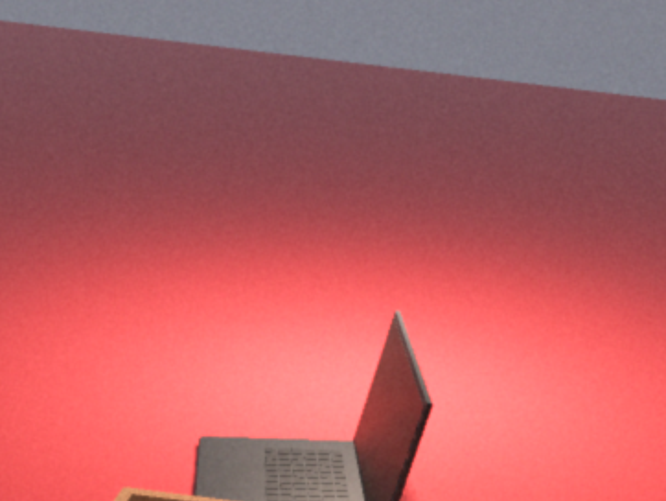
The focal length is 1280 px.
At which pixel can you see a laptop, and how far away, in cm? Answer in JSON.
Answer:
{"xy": [332, 465], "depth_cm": 180.0}

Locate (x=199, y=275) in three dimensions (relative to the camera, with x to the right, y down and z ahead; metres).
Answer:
(-0.279, 0.052, 2.679)

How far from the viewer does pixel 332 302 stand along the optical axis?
8.365ft

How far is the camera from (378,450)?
1.70 metres

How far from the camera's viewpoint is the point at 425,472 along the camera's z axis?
1.82 meters

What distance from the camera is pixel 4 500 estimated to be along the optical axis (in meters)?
1.66

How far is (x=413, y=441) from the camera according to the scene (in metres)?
1.52

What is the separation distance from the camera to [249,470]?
1.77 metres

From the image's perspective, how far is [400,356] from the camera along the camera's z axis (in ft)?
5.64

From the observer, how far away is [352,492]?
172.0 cm
